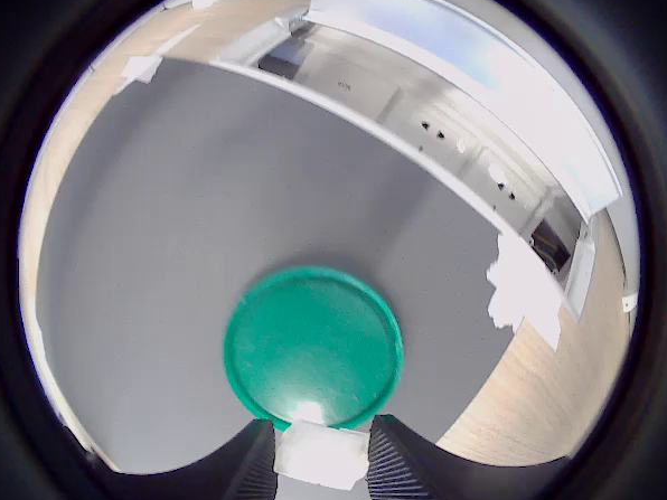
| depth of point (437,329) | 14.7 cm |
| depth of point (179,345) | 14.2 cm |
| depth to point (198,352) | 14.2 cm |
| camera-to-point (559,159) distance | 16.2 cm |
